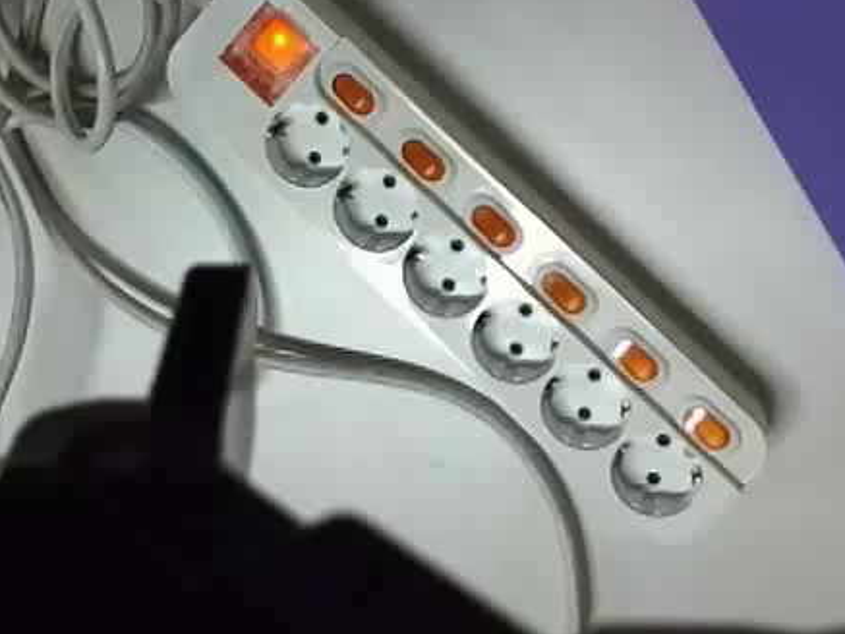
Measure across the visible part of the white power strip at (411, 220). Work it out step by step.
Actual size ≈ 31.7 cm
Edge pixels: (190, 26), (730, 502)
Size in pixels = √((730 − 190)² + (502 − 26)²) = 720 px
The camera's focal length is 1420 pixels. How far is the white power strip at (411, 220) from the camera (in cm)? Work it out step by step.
Depth = focal length × actual size ÷ size in pixels = 1420 × 31.7 ÷ 720 = 62.5 cm
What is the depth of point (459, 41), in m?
0.64
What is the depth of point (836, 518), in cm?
64.3
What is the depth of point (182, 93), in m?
0.64
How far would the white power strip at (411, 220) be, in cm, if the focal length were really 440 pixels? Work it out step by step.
Depth = focal length × actual size ÷ size in pixels = 440 × 31.7 ÷ 720 = 19.4 cm
